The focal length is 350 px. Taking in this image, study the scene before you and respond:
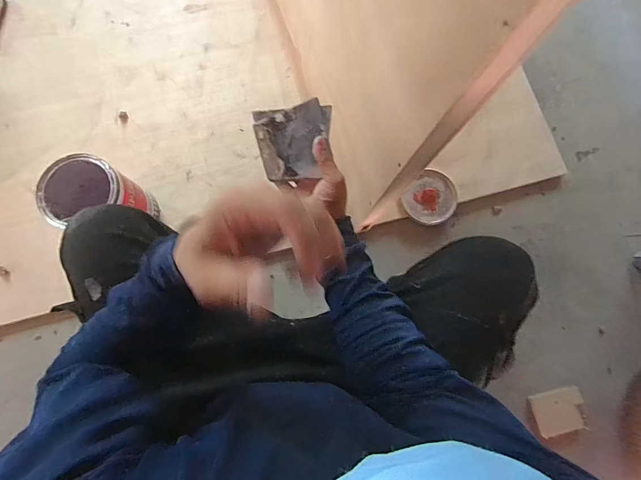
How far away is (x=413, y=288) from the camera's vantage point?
22.45 inches

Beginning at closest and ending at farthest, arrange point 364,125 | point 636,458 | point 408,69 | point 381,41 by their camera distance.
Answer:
1. point 408,69
2. point 381,41
3. point 364,125
4. point 636,458

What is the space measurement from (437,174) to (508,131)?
11.40 inches

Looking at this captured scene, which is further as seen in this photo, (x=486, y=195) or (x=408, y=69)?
(x=486, y=195)

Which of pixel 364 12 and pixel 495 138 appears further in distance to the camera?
pixel 495 138

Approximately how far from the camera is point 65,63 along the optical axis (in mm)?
981

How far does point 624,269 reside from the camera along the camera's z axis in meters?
0.930

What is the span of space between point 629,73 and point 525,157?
424 mm

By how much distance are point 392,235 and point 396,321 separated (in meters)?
0.509

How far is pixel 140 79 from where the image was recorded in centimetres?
98.1

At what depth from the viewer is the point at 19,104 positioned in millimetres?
961

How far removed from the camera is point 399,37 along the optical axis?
1.437 feet

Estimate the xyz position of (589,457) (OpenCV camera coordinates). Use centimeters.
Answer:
(59.6, 48.2, 78.0)

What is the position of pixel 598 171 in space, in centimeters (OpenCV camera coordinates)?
(75.0, -18.4, 94.8)

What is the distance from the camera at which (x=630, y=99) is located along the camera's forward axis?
3.383 ft

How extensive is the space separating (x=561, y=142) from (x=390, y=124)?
73.4 cm

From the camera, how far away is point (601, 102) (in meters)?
0.972

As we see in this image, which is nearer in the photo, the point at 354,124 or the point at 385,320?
the point at 385,320

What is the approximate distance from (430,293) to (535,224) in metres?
0.529

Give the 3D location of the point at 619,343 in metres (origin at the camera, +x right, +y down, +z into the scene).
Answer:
(0.702, 0.242, 0.825)

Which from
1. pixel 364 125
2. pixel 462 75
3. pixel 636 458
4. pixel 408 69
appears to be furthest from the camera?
pixel 636 458

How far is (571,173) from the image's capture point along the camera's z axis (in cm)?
96.7

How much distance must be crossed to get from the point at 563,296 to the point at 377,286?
0.651 meters
